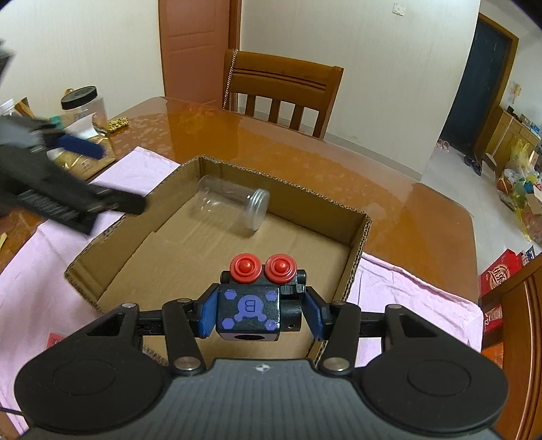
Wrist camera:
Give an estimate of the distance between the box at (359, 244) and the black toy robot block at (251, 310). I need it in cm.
17.8 cm

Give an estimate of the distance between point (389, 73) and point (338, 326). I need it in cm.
196.7 cm

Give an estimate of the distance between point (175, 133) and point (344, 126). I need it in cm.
173.6 cm

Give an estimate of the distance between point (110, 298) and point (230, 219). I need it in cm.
19.2 cm

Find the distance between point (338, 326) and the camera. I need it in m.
0.077 m

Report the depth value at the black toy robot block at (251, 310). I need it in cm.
12.2 cm

